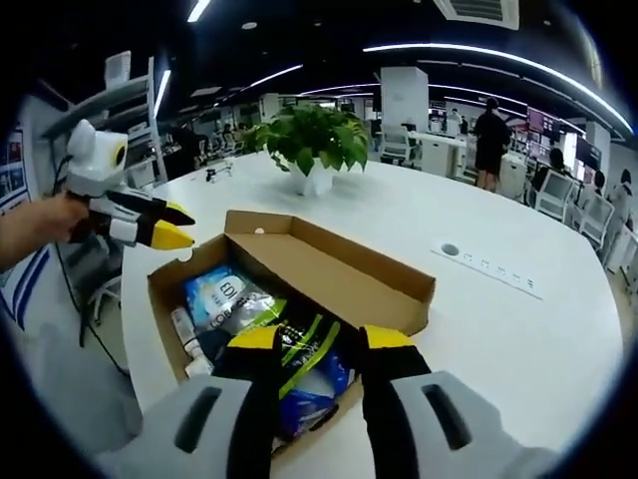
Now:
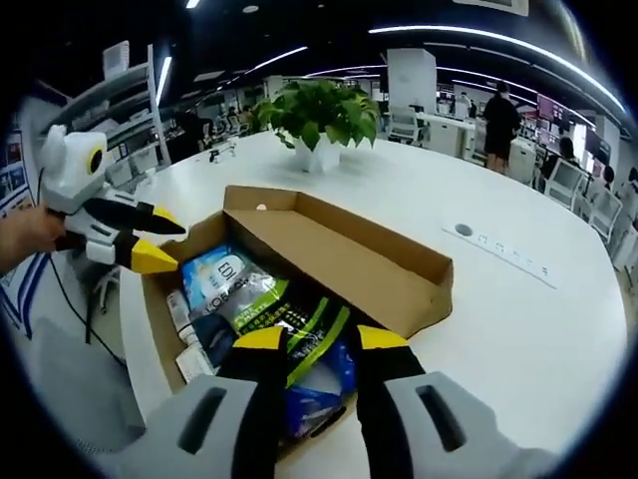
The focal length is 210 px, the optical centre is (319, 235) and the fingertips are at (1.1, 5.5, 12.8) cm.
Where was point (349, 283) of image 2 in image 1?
[340, 302]
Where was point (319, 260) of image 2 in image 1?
[313, 282]
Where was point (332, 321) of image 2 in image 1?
[325, 334]
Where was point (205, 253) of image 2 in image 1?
[207, 273]
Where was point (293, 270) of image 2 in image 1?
[290, 290]
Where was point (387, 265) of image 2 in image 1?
[375, 285]
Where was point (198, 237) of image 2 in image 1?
[201, 257]
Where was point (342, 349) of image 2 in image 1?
[334, 359]
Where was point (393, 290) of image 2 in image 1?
[379, 308]
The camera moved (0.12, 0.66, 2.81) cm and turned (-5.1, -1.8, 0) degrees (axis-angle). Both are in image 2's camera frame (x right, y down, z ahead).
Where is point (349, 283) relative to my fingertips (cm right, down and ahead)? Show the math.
Match in image 1: (340, 302)
Lens distortion: small
With the camera's turn undone = (340, 302) rotated by (5.1, 1.8, 0) degrees = (346, 282)
Parallax in x = 346 - 349 = -3 px, too small to triangulate
Depth: about 18.6 cm
Right of the camera = (x - centre x) * depth / focal length = (349 - 319) * 18.6 / 210 = 2.7 cm
Down from the camera = (y - centre y) * depth / focal length = (283 - 235) * 18.6 / 210 = 4.3 cm
Offset = (right, down, depth) - fingertips = (2.7, 4.3, 18.6) - (1.1, 5.5, 12.8) = (1.6, -1.2, 5.8) cm
Is that point where the fingertips would close? no
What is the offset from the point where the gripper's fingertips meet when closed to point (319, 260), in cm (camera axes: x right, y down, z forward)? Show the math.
Match in image 1: (313, 282)
Lens distortion: small
With the camera's turn undone = (313, 282) rotated by (5.1, 1.8, 0) degrees = (320, 263)
Parallax in y = 263 - 260 = 3 px, too small to triangulate
Depth: about 21.7 cm
Right of the camera = (x - centre x) * depth / focal length = (319 - 319) * 21.7 / 210 = 0.0 cm
Down from the camera = (y - centre y) * depth / focal length = (260 - 235) * 21.7 / 210 = 2.6 cm
Offset = (right, down, depth) - fingertips = (0.0, 2.6, 21.7) - (1.1, 5.5, 12.8) = (-1.1, -2.9, 8.9) cm
Is that point where the fingertips would close? no
